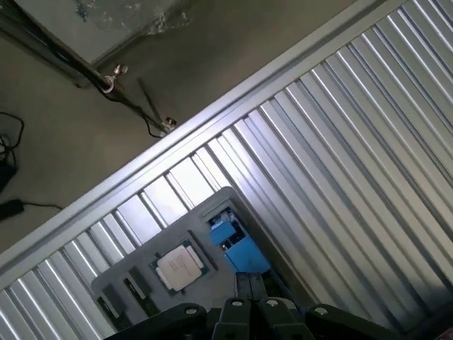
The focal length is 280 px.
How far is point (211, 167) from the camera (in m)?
0.342
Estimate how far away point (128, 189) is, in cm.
34.1
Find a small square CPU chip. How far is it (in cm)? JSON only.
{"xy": [180, 267], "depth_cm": 31.3}
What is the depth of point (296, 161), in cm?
34.2
